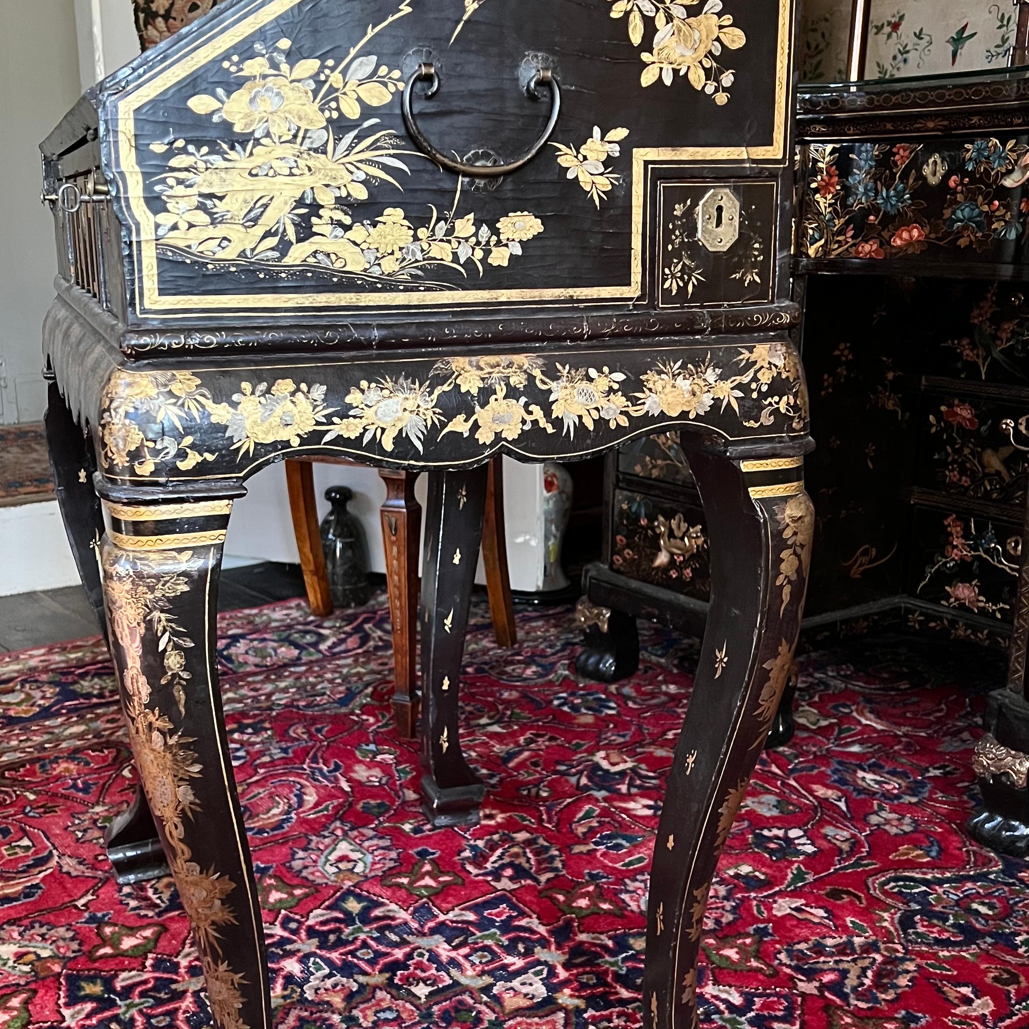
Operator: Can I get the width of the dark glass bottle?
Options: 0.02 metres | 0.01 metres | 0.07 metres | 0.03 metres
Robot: 0.07 metres
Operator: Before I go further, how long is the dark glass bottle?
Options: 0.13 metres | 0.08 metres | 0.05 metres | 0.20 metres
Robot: 0.20 metres
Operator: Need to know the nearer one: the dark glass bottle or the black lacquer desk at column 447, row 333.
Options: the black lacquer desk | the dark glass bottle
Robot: the black lacquer desk
